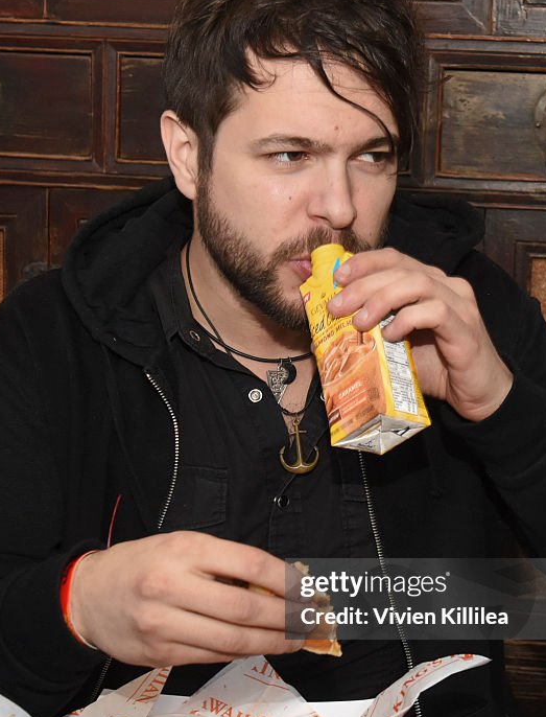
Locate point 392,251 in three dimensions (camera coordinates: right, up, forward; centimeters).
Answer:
(12, 10, 110)

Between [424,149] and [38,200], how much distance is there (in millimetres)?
763

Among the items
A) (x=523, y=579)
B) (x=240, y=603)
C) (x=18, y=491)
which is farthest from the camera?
(x=523, y=579)

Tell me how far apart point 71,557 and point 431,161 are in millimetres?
1370

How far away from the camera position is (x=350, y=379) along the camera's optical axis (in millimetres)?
958

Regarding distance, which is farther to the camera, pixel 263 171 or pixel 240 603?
pixel 263 171

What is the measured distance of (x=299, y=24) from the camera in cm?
131

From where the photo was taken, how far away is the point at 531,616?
220 cm

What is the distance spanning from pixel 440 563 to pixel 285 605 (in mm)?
549

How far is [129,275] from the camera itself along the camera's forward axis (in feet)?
4.58

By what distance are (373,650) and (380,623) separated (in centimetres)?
3

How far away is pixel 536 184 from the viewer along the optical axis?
212 cm

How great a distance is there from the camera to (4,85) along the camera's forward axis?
2.24 metres

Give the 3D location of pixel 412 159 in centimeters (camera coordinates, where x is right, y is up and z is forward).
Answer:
(26, 37, 212)

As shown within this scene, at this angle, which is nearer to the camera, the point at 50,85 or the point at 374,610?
the point at 374,610

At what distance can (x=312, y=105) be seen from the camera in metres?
1.27

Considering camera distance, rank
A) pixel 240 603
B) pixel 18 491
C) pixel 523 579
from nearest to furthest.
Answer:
pixel 240 603 → pixel 18 491 → pixel 523 579

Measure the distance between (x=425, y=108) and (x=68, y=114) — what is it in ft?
2.25

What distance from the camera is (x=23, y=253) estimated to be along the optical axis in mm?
2279

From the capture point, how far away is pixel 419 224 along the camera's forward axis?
151cm

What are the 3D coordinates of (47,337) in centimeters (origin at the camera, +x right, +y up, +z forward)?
(-26, 2, 132)

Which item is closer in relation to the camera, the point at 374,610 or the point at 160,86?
the point at 374,610

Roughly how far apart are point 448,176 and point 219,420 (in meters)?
0.97
